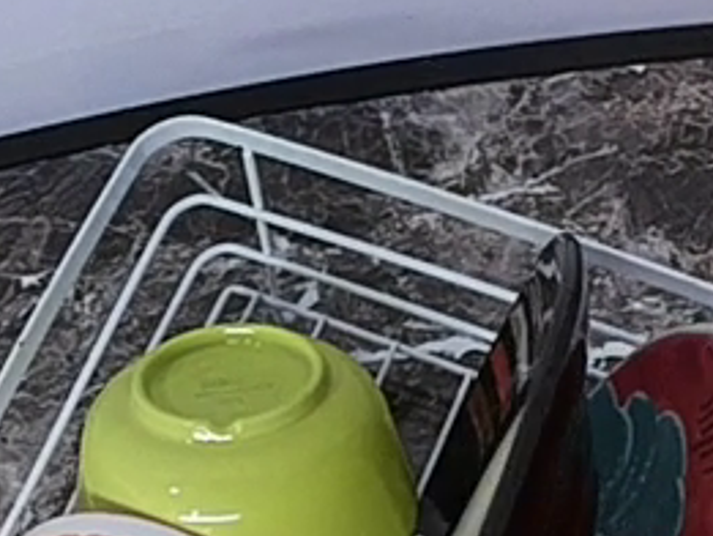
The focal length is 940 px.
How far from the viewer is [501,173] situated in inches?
16.63

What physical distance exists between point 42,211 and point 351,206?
0.148 m

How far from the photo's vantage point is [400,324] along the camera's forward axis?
0.390m

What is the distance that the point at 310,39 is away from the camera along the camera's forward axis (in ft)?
1.501

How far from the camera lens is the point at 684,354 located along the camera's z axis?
0.723 ft

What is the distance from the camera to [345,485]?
0.259m

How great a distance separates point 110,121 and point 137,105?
2.3 cm

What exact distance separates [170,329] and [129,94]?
14.2 centimetres

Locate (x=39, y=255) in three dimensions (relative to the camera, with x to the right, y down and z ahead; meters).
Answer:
(-0.147, -0.007, 0.420)

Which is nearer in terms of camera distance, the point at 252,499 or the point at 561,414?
the point at 561,414

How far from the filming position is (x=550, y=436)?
0.463 feet

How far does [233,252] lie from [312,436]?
6.52 inches

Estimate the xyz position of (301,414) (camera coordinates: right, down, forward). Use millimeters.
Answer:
(-15, 41, 261)

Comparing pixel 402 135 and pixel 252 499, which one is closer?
pixel 252 499

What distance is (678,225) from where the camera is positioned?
40.4cm

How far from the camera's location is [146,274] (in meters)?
0.410

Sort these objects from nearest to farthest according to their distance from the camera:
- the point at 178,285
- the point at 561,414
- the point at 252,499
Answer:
1. the point at 561,414
2. the point at 252,499
3. the point at 178,285

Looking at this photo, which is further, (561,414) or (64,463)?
(64,463)

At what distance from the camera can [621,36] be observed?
47.4cm

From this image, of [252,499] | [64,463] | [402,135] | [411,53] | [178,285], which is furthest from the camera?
[411,53]

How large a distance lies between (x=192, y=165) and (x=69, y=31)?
8.9 centimetres

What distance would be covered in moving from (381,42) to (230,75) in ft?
0.256

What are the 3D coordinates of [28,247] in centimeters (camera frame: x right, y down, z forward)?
(-15.4, -1.1, 42.3)
